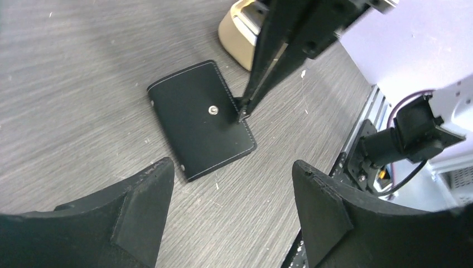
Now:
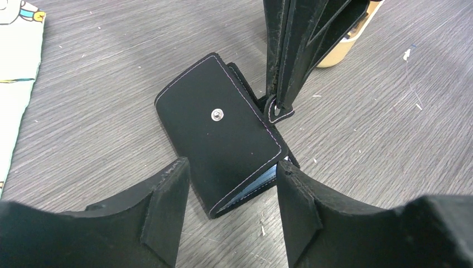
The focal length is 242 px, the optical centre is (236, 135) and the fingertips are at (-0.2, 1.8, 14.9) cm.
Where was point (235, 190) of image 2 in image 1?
[215, 166]
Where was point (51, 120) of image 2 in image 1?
[27, 79]
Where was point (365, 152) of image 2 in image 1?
[276, 138]
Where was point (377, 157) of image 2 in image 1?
[282, 142]
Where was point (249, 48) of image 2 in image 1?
[204, 45]
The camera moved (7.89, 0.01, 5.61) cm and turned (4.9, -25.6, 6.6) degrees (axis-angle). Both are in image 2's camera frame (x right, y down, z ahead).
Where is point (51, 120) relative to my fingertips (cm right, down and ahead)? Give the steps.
Same point in image 1: (27, 79)
Lens distortion: small
Corrected for the turn = (27, 79) rotated by (-4.9, 25.6, -6.6) degrees = (169, 124)
Parallax in x = 169 - 51 = 118 px
Pixels from centre = 169 - 236 = -67 px
Depth = (focal length * move right - pixels from centre * move ahead) / parallax = (242 * 7.89 - (-67) * 5.61) / 118 = (1909.38 - (-375.87)) / 118 = 2285.25 / 118 = 19.4 cm
Right of the camera: about -15.1 cm
Down from the camera: about -1.2 cm
From the fingertips = (right, down, depth) - fingertips = (-15.1, -1.2, 19.4) - (-0.2, 1.8, 14.9) = (-14.9, -3.0, 4.5) cm
Between the fingers? no
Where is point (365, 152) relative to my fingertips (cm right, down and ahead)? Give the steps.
Same point in image 1: (276, 138)
Lens distortion: small
Corrected for the turn = (276, 138) rotated by (-4.9, 25.6, -6.6) degrees = (407, 149)
Parallax in x = 407 - 365 = 42 px
Pixels from centre = 407 - 236 = 171 px
Depth = (focal length * move right - pixels from centre * move ahead) / parallax = (242 * 7.89 - 171 * 5.61) / 42 = (1909.38 - 959.31) / 42 = 950.07 / 42 = 22.6 cm
Right of the camera = (x - centre x) * depth / focal length = (365 - 236) * 22.6 / 242 = 12.0 cm
Down from the camera = (y - centre y) * depth / focal length = (152 - 135) * 22.6 / 242 = 1.6 cm
From the fingertips = (right, down, depth) - fingertips = (12.0, 1.6, 22.6) - (-0.2, 1.8, 14.9) = (12.2, -0.2, 7.7) cm
Between the fingers? no
